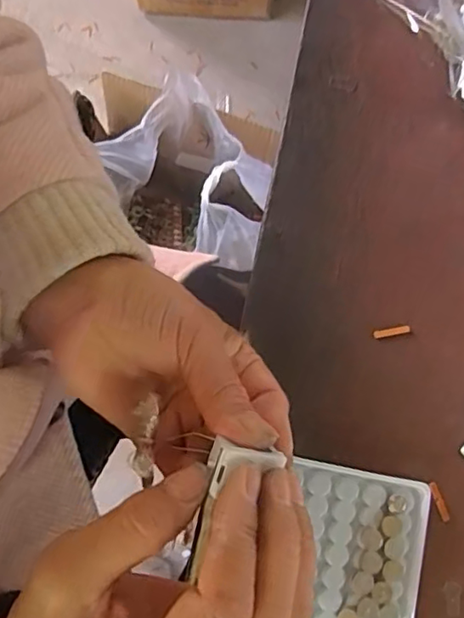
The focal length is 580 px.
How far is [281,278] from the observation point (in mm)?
359

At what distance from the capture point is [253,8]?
1.134 m

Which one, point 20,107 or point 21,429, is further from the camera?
point 20,107

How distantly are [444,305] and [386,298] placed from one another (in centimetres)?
3.6

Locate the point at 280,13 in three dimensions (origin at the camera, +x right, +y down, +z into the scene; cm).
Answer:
(11.0, -65.7, 125.7)

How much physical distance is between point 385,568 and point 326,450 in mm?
69

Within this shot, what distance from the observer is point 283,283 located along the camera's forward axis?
358mm

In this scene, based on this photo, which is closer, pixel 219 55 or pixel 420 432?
pixel 420 432

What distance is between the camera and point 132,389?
266 mm

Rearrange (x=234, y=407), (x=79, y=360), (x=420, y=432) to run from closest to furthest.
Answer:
1. (x=234, y=407)
2. (x=79, y=360)
3. (x=420, y=432)

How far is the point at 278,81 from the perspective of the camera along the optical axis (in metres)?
1.142

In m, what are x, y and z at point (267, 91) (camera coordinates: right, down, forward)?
(0.074, -0.438, 1.142)

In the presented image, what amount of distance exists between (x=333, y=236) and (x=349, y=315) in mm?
51

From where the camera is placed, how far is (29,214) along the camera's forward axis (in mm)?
273

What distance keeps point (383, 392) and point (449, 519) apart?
0.079m

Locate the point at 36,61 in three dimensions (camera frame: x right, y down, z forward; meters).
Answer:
(-0.108, -0.138, 0.322)

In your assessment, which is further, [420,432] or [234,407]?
[420,432]

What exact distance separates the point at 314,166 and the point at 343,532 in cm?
22.0

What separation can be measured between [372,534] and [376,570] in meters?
0.018

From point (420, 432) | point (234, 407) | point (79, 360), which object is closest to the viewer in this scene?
point (234, 407)

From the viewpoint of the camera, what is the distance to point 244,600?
0.611ft

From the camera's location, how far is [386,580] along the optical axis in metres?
0.313

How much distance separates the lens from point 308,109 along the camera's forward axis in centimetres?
37.4
